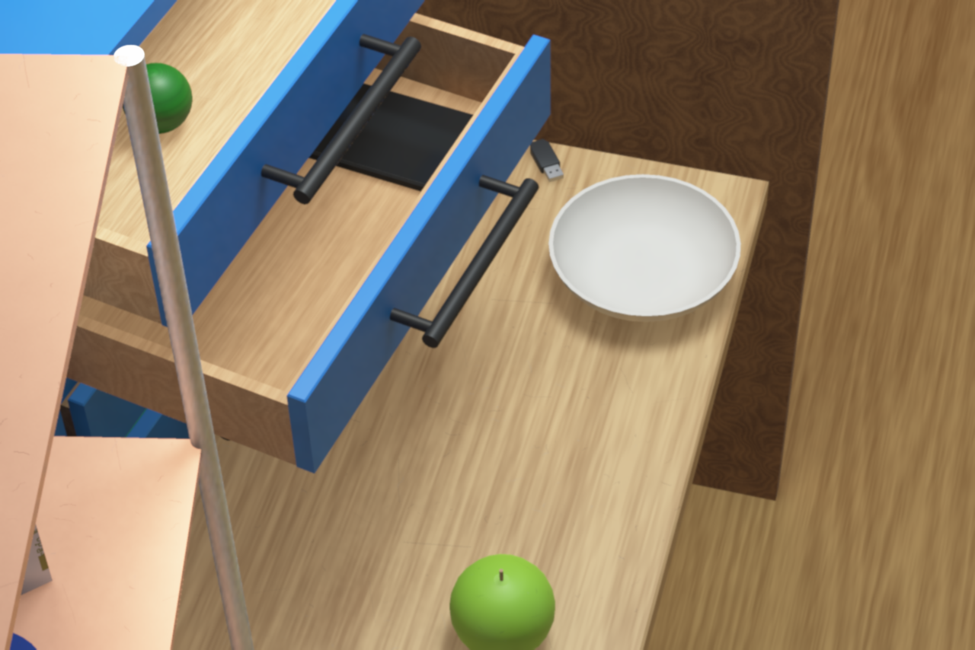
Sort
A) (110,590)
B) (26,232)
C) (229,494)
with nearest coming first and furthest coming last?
(26,232)
(110,590)
(229,494)

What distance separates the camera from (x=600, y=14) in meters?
2.07

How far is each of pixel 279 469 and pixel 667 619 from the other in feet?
3.08

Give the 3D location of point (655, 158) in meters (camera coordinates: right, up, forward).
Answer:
(0.160, 0.158, 2.190)

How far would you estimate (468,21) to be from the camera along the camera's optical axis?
212.1 centimetres

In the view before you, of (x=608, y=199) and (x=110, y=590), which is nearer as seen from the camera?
(x=110, y=590)

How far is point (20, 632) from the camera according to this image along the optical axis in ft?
3.85

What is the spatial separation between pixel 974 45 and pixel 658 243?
1419 mm

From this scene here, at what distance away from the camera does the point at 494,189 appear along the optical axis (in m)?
1.44

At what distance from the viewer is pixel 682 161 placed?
7.165ft

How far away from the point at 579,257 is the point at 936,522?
956mm

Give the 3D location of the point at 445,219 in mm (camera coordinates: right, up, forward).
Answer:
(-25, 65, 1412)

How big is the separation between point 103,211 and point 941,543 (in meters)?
1.38

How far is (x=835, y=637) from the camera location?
7.964 ft

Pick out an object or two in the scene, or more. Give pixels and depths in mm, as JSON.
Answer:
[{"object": "bowl", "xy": [644, 247], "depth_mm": 1718}]

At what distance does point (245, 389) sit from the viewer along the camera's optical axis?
1316mm

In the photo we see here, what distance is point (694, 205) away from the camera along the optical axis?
1.72 m

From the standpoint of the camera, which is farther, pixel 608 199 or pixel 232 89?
pixel 608 199
